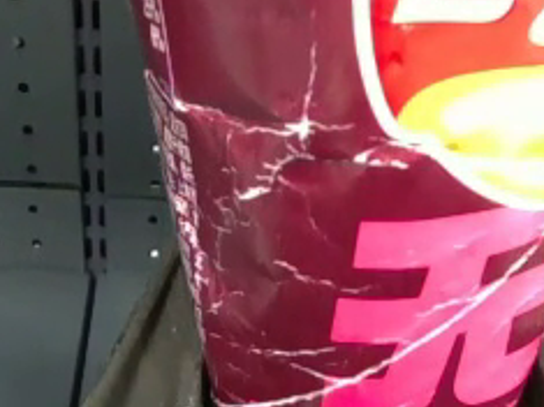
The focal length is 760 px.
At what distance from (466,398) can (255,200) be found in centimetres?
3.4

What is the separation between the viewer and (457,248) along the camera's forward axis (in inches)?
2.76

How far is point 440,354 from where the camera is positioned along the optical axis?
77mm

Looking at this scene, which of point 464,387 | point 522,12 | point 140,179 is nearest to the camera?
point 522,12

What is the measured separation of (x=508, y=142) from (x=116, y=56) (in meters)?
0.36

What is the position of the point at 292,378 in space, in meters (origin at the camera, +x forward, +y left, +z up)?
(0.079, -0.002, -0.019)

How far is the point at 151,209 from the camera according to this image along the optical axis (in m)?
0.45

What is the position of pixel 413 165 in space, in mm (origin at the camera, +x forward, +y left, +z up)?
(65, -12, 3)

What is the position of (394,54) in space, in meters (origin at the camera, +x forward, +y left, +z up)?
(0.060, -0.010, 0.012)

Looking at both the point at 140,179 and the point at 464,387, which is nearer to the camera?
the point at 464,387

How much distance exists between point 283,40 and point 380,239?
2.0 centimetres

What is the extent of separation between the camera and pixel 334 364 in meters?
0.08

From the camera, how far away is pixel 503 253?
72 millimetres

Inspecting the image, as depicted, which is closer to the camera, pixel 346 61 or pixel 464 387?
pixel 346 61

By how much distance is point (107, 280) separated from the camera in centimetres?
47.0

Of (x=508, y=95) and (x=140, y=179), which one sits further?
(x=140, y=179)

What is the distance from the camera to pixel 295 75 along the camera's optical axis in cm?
6.2

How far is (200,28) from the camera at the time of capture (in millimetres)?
63

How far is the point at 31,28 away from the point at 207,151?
1.158ft

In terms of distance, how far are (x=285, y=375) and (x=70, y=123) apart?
365 millimetres

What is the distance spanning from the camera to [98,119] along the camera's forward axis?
42.4cm

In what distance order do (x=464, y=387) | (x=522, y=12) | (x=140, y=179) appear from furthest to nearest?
(x=140, y=179), (x=464, y=387), (x=522, y=12)

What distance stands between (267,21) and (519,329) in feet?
0.14
